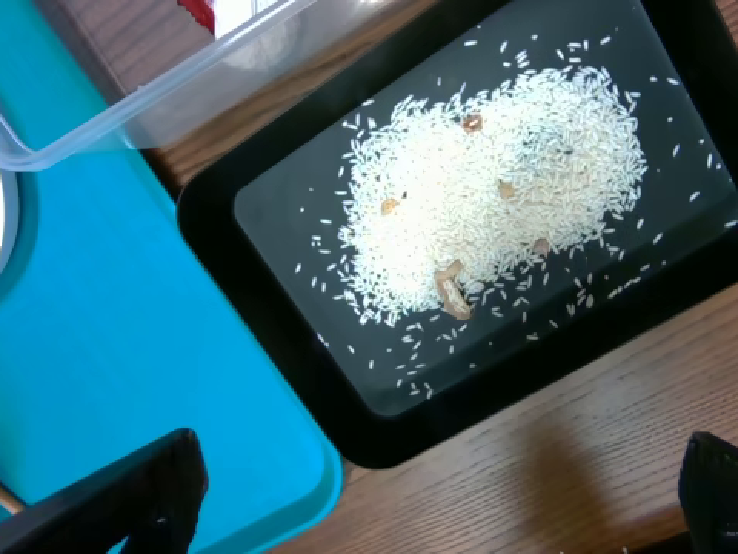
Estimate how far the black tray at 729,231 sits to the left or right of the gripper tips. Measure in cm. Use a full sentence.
Laterally, the black tray at 729,231 lies away from the gripper tips by 16.1 centimetres right.
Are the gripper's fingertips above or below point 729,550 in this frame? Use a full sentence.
The gripper's fingertips appear above point 729,550 in the frame.
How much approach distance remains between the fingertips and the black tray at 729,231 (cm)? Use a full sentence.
Looking down the gripper's axis, the fingertips are behind the black tray at 729,231 by 19.2 centimetres.
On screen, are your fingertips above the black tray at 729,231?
No.
